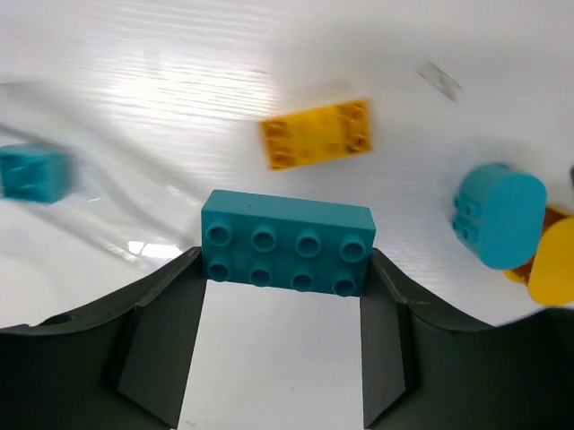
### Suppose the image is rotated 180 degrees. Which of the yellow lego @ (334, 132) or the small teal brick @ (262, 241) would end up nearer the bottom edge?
The yellow lego

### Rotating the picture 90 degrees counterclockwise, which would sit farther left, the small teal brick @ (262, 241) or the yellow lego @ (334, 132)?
The yellow lego

